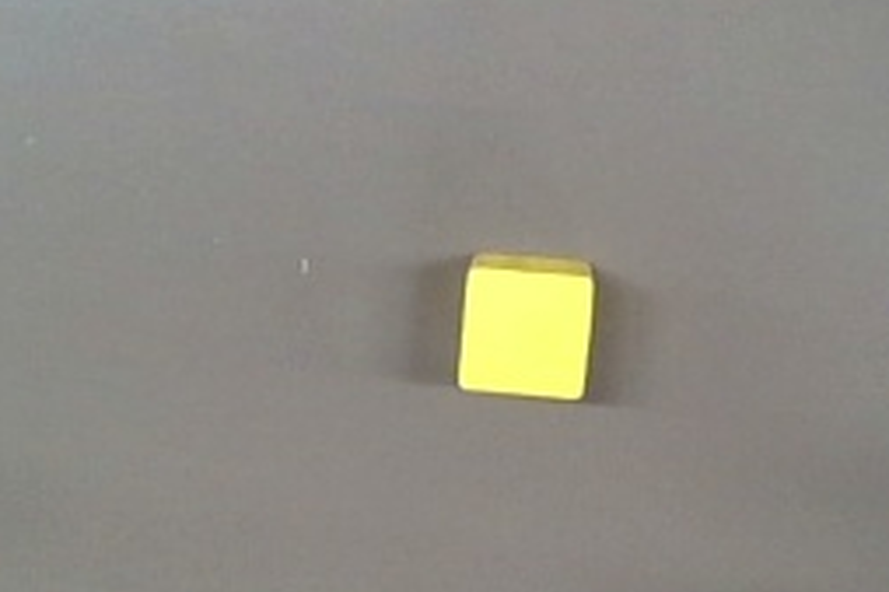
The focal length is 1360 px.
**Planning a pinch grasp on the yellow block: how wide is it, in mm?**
49 millimetres.

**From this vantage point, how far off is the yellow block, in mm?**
533 millimetres.

